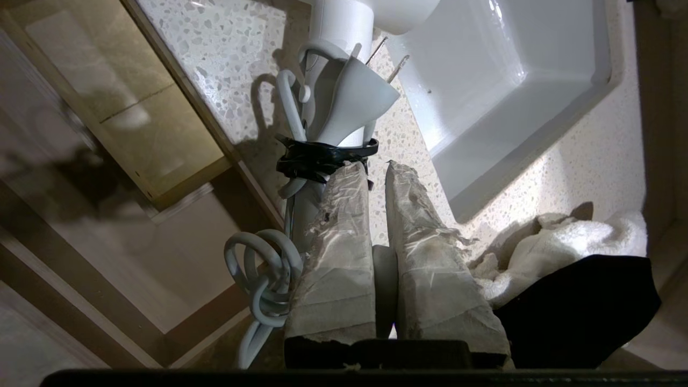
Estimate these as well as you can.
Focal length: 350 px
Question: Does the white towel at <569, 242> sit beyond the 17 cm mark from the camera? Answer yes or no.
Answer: Yes.

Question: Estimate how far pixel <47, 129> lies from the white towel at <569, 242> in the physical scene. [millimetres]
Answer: ~798 mm

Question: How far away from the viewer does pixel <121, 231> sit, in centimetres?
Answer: Its depth is about 68.2 cm.

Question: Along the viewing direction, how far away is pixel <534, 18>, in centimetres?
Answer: Estimated at 44.6 cm.

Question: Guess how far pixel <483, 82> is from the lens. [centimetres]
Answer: I'd say 47.8 cm.

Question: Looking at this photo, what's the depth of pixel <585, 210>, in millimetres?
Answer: Estimated at 424 mm.

